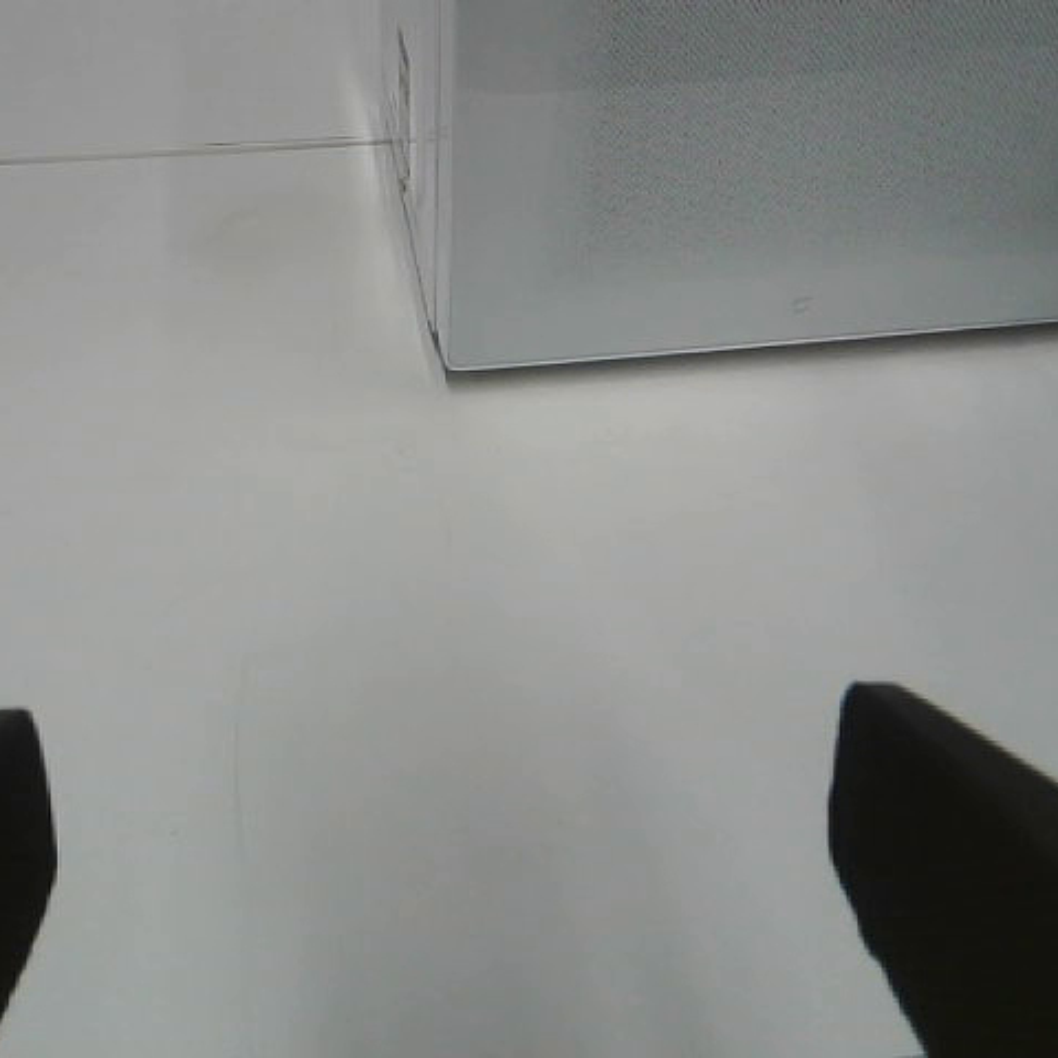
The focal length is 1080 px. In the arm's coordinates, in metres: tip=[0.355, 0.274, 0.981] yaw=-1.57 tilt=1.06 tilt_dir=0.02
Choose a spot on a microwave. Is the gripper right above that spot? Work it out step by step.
Microwave: pixel (638, 177)
Going straight down, the gripper lands: below the picture
Error right in the picture ≈ 0.086 m
Error up in the picture ≈ 0.342 m
Picture right, in the arm's axes = (cos(yaw), sin(yaw)) = (cos(-1.57), sin(-1.57)) = (0.001, -1.000)
Picture up, in the arm's axes = (-sin(yaw), cos(yaw)) = (1.000, 0.001)
Move = error right × picture right + error up × picture up = 0.086 × (0.001, -1.000) + 0.342 × (1.000, 0.001) = (0.342, -0.086) m
Goal = tip + move = (0.355, 0.274) + (0.342, -0.086) = (0.697, 0.188) m
Length of the move = √(0.342² + (-0.086)²) = 0.353 m
Lined up (within 0.02 m)? 0.353 ≥ 0.02, so no
